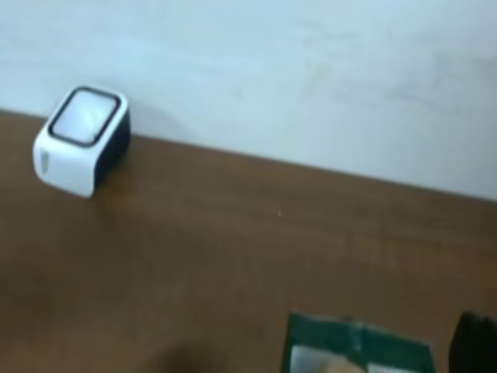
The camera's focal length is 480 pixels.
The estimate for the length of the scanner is 15 centimeters.
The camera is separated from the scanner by 59 centimeters.
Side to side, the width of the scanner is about 10 centimeters.
